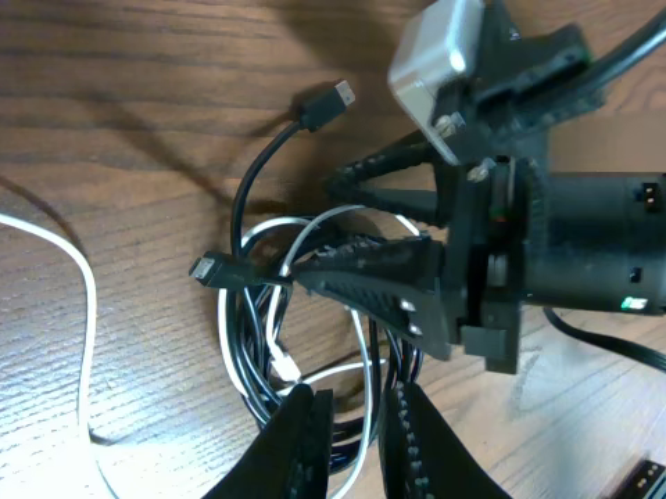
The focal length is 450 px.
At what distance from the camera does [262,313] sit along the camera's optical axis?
216 mm

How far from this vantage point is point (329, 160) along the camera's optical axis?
0.251 metres

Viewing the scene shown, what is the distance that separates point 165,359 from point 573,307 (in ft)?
0.568

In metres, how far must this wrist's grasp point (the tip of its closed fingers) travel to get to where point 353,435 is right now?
0.174

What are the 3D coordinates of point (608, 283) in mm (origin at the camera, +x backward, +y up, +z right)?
(-149, -12, 95)

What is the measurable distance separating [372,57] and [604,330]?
1.156ft

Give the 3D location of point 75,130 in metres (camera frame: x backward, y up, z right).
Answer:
(-0.186, 0.048, -0.103)

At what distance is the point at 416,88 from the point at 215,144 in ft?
0.394

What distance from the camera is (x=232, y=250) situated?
21.5 centimetres

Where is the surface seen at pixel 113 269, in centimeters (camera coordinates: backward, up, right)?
(-19.5, -0.8, -9.3)

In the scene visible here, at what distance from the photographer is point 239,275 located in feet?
0.648

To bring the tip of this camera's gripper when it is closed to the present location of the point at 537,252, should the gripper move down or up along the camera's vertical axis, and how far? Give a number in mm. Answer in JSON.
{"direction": "up", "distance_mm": 33}

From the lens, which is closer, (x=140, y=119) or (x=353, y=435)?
(x=140, y=119)

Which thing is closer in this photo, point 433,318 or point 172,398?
point 433,318

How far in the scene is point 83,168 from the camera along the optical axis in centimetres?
18.8

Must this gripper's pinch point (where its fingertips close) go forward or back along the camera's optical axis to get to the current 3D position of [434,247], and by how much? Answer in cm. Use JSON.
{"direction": "forward", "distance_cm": 6.4}

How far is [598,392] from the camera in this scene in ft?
1.406

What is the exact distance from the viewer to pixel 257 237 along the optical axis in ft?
0.736

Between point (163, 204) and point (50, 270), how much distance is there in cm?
5.1

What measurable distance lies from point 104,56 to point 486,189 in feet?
0.539

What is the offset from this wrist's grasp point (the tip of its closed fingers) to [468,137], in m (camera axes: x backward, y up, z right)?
(-0.038, 0.067, 0.036)

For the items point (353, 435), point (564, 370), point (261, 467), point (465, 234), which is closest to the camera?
point (261, 467)

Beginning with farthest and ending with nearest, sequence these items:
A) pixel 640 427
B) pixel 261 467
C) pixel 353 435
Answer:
pixel 640 427 > pixel 353 435 > pixel 261 467

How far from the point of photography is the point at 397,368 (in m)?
0.258

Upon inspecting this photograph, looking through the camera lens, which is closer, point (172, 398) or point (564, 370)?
point (172, 398)

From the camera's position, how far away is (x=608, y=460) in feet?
1.454
